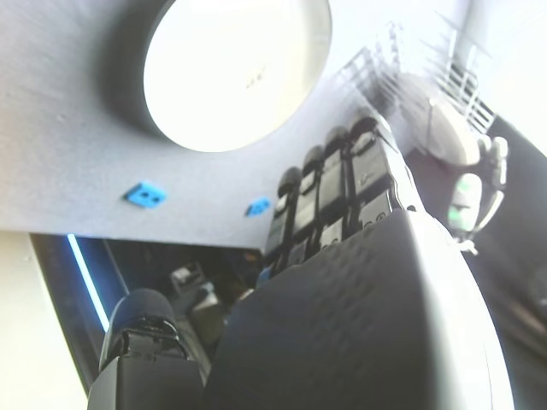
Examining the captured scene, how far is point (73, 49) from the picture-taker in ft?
0.611

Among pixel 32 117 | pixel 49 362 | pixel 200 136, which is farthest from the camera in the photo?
pixel 49 362

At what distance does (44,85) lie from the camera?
0.631 ft

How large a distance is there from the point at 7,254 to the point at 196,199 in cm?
34.9

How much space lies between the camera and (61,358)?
1.408 feet

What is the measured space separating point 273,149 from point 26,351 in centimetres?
47.8

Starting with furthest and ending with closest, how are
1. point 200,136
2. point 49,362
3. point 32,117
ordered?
point 49,362 > point 200,136 > point 32,117

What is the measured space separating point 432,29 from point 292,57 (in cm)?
26.4

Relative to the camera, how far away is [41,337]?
0.429m

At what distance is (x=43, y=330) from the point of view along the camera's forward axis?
43.6cm

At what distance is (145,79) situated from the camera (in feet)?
0.662

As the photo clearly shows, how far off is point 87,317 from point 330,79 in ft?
1.852

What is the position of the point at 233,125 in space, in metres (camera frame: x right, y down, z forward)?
(-0.068, -0.108, 0.326)

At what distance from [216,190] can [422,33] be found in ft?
1.275

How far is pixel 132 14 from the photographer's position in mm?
190

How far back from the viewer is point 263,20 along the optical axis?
0.252m

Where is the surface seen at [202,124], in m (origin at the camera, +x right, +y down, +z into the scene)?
(-0.094, -0.097, 0.291)

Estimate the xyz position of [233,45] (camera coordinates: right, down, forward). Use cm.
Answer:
(-5.4, -15.7, 25.6)

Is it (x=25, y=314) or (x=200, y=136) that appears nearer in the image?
(x=200, y=136)

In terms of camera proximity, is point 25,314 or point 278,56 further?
point 25,314

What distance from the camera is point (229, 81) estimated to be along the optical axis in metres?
0.286

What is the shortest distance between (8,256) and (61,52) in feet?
1.518
